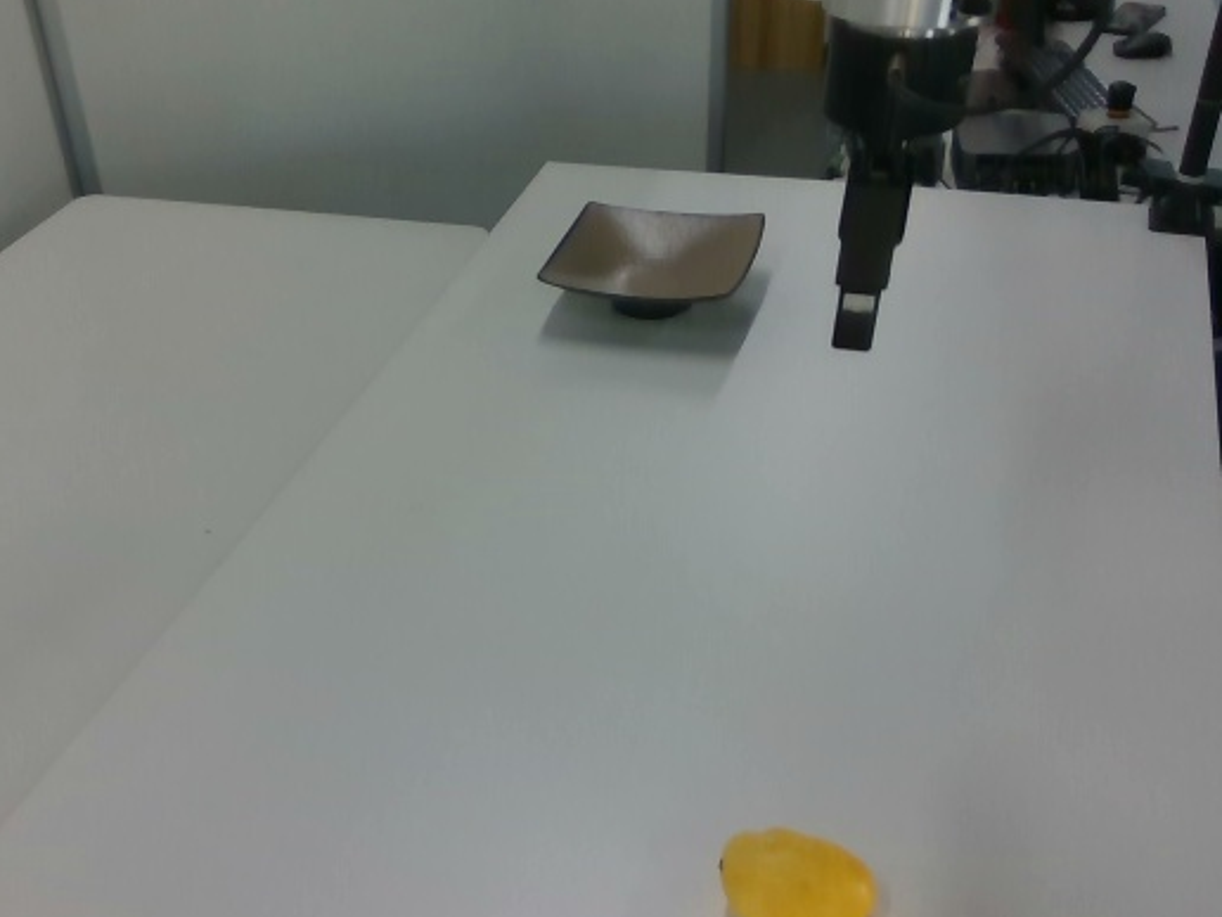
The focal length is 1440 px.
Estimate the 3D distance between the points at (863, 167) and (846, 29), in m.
0.076
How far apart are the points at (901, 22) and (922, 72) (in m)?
0.030
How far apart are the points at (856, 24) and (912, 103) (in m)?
0.051
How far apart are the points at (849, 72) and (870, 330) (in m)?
0.137
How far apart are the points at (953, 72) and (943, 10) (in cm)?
3.8
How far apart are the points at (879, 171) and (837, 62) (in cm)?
6.1
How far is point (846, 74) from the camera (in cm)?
75.0
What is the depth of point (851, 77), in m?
0.747
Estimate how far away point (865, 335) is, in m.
0.791
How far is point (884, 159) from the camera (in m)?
0.757
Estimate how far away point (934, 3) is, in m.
0.707
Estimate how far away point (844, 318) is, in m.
0.789
